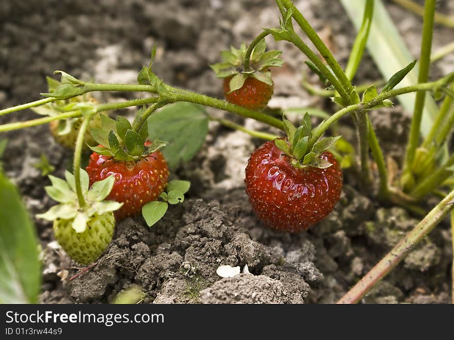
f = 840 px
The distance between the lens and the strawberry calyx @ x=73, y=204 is 26.7 centimeters.
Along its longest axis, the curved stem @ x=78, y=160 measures 2.8 centimeters.
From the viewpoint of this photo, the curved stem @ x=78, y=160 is 25.4 centimeters away.
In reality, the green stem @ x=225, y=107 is 0.3 centimeters wide.
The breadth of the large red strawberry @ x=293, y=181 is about 3.3 centimeters.
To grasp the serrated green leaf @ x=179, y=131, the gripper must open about 2.6 centimeters.
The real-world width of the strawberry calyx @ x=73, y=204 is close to 2.7 centimeters.
